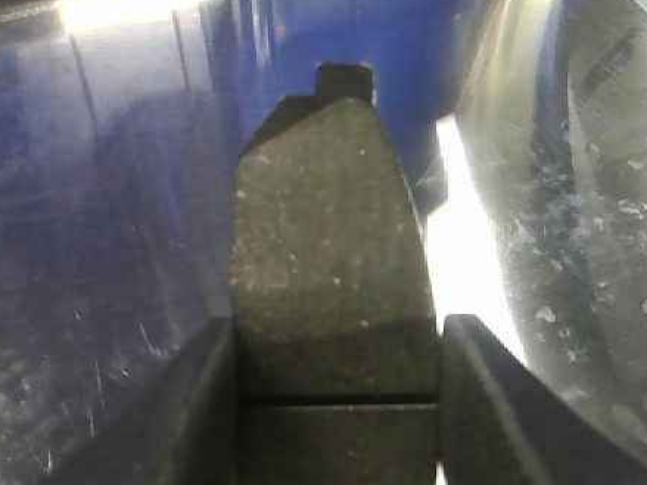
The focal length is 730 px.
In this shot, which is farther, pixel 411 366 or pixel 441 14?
pixel 441 14

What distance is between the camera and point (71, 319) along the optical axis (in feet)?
1.161

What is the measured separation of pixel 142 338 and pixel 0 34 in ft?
0.835

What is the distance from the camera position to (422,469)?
0.382 feet

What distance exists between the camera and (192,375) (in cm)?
10.0

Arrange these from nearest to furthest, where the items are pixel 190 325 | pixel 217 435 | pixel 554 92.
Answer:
pixel 217 435
pixel 190 325
pixel 554 92

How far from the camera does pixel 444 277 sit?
407 millimetres

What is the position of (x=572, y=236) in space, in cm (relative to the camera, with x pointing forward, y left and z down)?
(44.1, -15.1, -0.4)

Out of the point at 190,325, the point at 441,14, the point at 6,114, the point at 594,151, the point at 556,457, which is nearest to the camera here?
the point at 556,457

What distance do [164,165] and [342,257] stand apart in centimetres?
32.7

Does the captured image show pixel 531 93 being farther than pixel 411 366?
Yes

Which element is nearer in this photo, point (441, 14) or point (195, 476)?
point (195, 476)

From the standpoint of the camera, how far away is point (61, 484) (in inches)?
2.84

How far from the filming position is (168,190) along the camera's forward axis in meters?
0.416

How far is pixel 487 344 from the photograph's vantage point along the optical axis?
10.5cm

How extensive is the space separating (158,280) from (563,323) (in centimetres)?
21.8

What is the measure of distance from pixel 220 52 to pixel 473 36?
0.668ft

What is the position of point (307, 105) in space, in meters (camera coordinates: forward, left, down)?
(0.122, 0.003, -0.023)

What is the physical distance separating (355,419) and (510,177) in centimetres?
37.6

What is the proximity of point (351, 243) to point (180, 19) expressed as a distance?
0.445 m

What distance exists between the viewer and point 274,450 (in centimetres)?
11.8

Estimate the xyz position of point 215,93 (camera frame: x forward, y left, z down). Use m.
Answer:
(0.476, 0.071, -0.098)

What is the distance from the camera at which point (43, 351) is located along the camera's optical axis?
34.2cm
